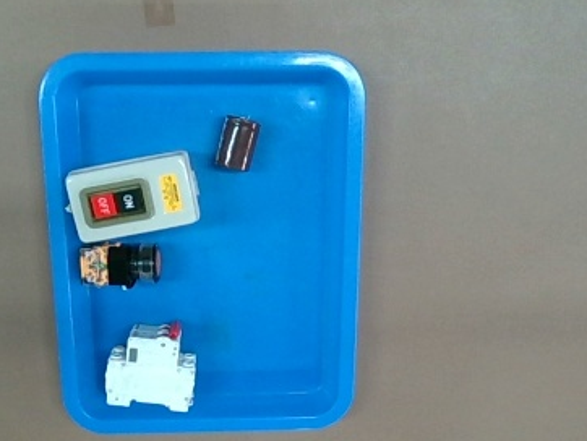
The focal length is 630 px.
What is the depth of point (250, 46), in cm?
52.1
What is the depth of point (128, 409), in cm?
57.8
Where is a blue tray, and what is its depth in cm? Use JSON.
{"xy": [257, 282], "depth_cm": 57.5}
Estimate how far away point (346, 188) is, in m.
0.533
